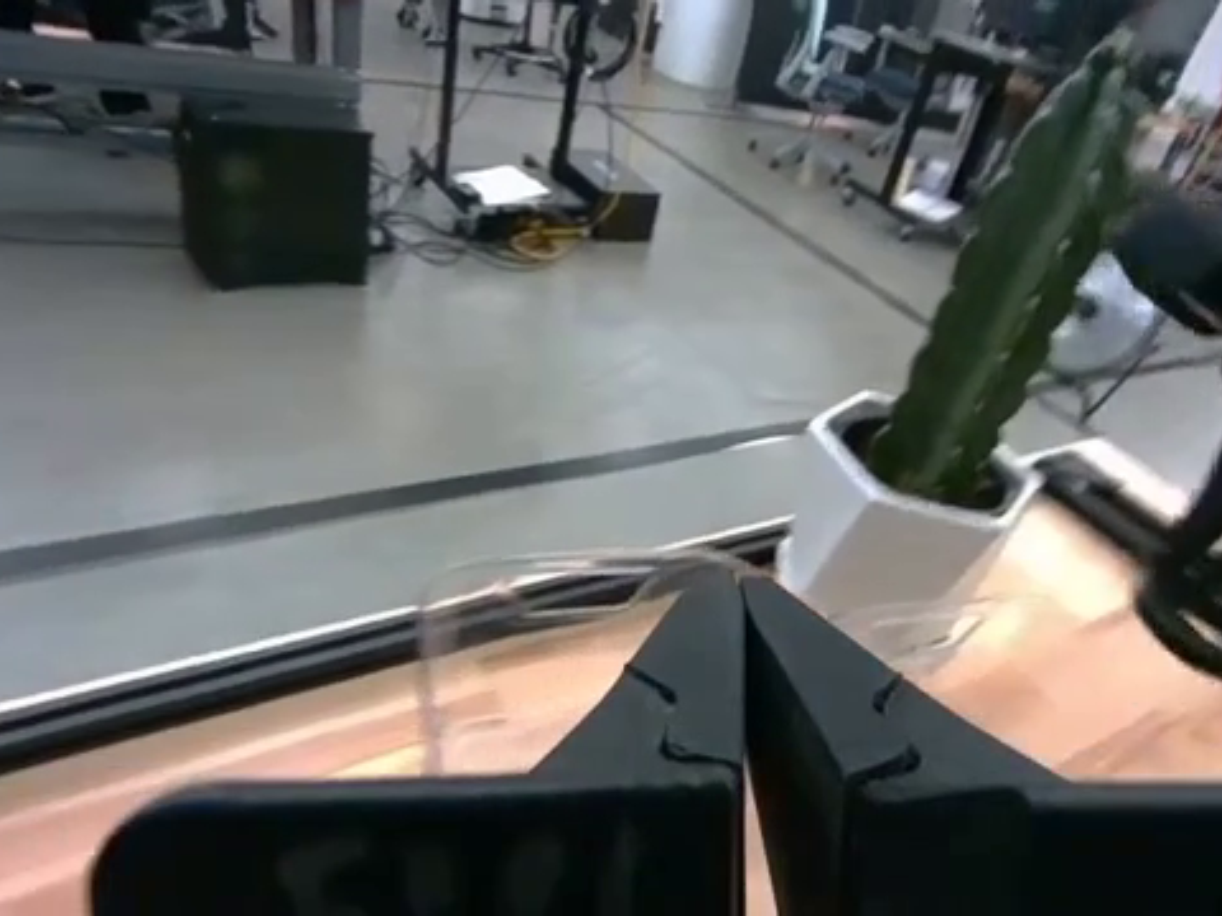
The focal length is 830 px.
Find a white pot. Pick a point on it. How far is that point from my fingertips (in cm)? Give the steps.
Where the fingertips would meet: pixel (748, 610), depth ≈ 11.0 cm
White pot: pixel (882, 548), depth ≈ 47.3 cm
Forward = object depth − fingertip depth = 47.3 − 11.0 = 36.3 cm
Right of the fingertips ≈ 11.1 cm
Down from the fingertips ≈ 2.8 cm
Straight-line distance = √(forward² + right² + down²) = √(36.3² + 11.1² + 2.8²) = 38.1 cm
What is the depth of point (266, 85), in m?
2.429
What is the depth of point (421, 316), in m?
2.619
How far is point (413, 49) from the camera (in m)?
4.781
